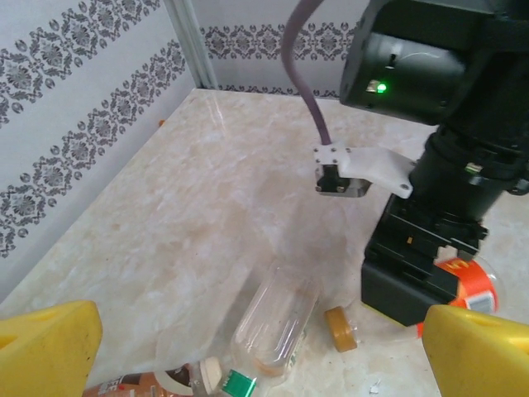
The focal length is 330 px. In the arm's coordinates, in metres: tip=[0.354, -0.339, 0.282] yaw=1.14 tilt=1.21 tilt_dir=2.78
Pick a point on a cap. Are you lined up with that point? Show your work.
Cap: pixel (240, 385)
Going straight down, the gripper lands: below the image
Error right in the image ≈ -0.061 m
Error up in the image ≈ 0.036 m
Image right, in the arm's axes = (cos(yaw), sin(yaw)) = (cos(1.14), sin(1.14)) = (0.418, 0.909)
Image up, in the arm's axes = (-sin(yaw), cos(yaw)) = (-0.909, 0.418)
Move = error right · image right + error up · image up = -0.061 · (0.418, 0.909) + 0.036 · (-0.909, 0.418) = (-0.058, -0.040) m
New position = tip + move = (0.354, -0.339) + (-0.058, -0.040) = (0.296, -0.379) m
Length of the move = √((-0.058)² + (-0.040)²) = 0.070 m
Lined up (within 0.02 m)? 0.070 ≥ 0.02, so no
